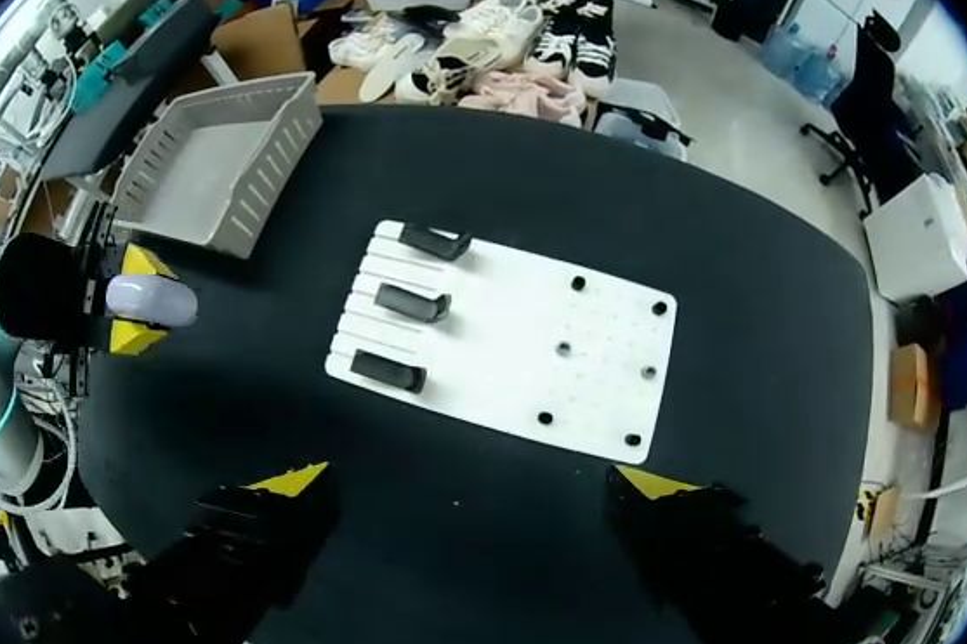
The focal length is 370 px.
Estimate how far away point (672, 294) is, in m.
0.32
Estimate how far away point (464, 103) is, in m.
0.62
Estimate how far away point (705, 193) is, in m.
0.34
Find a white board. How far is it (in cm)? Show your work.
Position in the image: (528, 346)
Endpoints: (482, 424), (530, 254)
Span in the image = √((530 - 482)² + (424 - 254)²) = 177 px
Physical span ≈ 15.7 cm
Depth = focal length × physical span / span in the image = 370 × 15.7 / 177 = 32.8 cm
